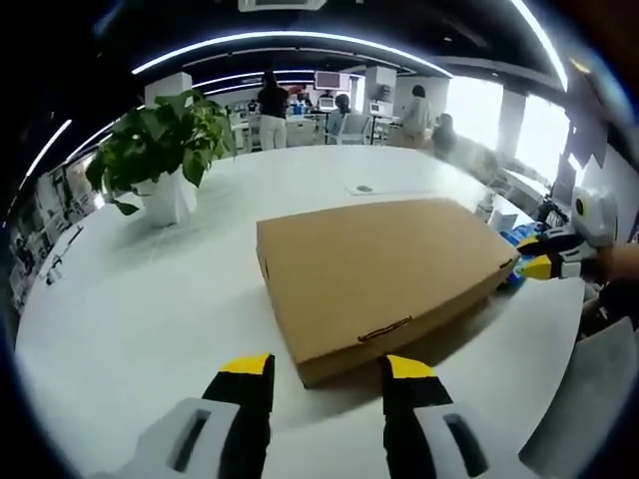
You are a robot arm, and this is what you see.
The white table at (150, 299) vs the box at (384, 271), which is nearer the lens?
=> the box
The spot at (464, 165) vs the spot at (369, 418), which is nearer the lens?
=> the spot at (369, 418)
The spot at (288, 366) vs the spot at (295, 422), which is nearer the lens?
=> the spot at (295, 422)
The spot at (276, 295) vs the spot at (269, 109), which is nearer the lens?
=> the spot at (276, 295)
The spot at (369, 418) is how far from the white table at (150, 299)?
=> about 32.8 cm
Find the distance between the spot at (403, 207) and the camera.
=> about 24.7 cm
